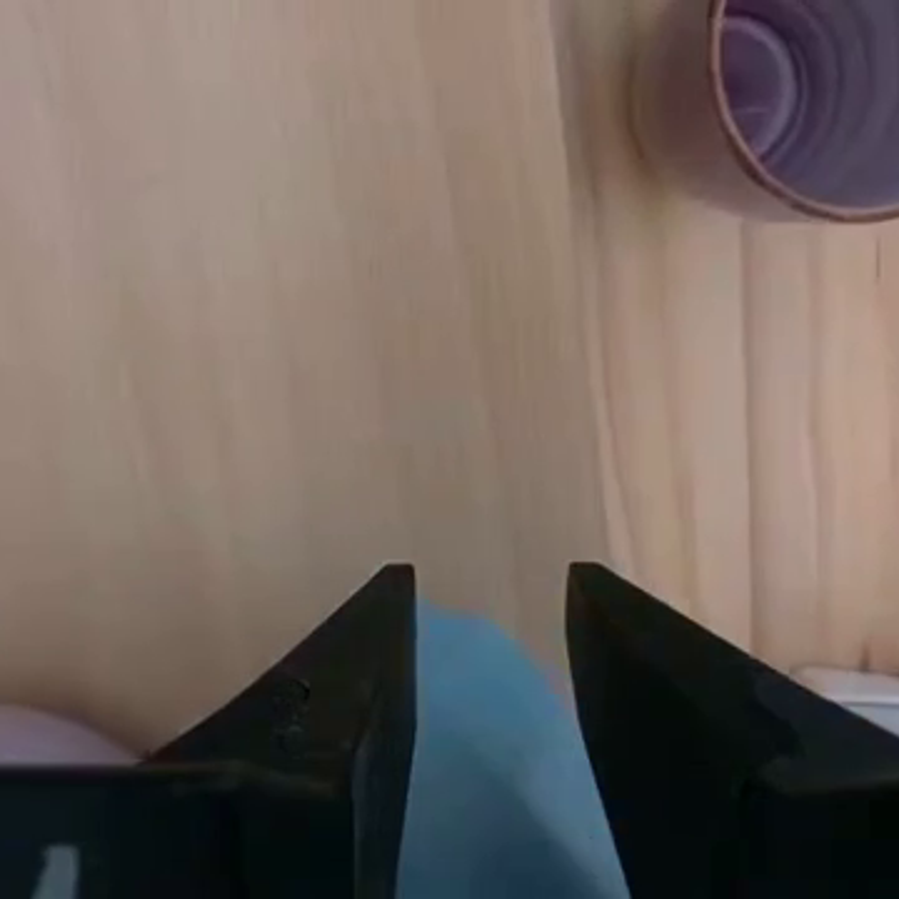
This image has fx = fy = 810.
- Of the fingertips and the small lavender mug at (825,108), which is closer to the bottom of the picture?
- the fingertips
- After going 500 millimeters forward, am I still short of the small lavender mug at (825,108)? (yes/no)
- no
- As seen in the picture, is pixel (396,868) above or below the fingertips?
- below
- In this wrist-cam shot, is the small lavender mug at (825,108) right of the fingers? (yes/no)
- yes
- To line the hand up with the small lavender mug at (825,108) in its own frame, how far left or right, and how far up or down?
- 122 millimeters right / 69 millimeters up
